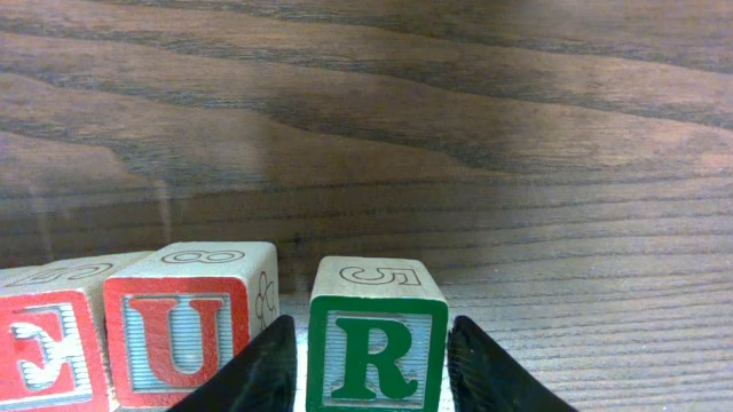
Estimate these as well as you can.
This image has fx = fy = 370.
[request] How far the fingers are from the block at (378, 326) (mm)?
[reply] Approximately 19 mm
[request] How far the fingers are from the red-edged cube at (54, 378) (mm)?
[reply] Approximately 68 mm
